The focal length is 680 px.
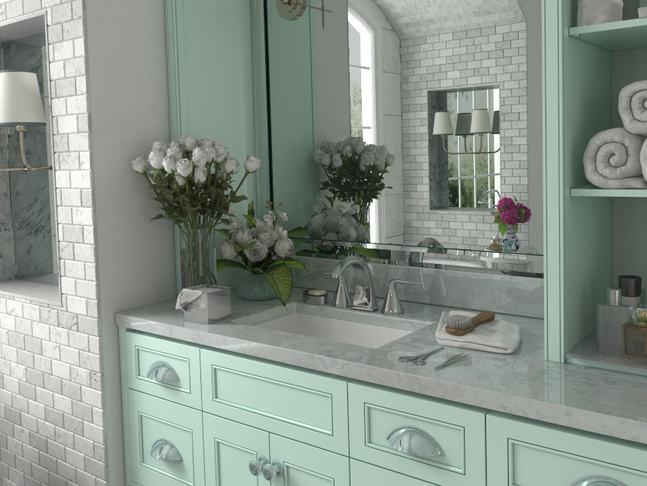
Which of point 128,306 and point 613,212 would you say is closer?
point 613,212

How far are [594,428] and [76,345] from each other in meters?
1.86

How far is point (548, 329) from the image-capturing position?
5.89ft

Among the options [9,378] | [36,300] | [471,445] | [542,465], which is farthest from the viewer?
[9,378]

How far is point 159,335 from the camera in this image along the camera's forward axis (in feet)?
7.99

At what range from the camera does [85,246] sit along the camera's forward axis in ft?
8.06

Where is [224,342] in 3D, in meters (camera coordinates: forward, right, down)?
(2.16, -0.31, 0.31)

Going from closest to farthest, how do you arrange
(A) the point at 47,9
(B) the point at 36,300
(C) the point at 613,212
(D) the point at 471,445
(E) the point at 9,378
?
(D) the point at 471,445 < (C) the point at 613,212 < (A) the point at 47,9 < (B) the point at 36,300 < (E) the point at 9,378

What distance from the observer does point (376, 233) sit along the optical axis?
2.63 meters

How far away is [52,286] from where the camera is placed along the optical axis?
2953mm

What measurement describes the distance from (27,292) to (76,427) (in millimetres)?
611

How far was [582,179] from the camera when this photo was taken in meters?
1.85

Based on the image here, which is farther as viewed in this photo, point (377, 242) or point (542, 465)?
point (377, 242)

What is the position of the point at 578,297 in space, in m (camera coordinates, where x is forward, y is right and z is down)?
(1.86, 0.70, 0.15)

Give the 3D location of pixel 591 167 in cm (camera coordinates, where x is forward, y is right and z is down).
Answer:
(171, 68, -19)

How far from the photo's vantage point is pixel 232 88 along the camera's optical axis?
9.26 ft

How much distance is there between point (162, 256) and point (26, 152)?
0.89m

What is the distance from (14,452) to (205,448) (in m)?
1.17

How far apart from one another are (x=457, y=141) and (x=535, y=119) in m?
0.29

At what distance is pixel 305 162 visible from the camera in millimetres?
2803

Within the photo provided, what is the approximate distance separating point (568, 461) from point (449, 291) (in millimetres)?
975

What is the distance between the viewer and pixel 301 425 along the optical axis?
200 cm

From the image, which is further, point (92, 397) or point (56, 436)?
point (56, 436)
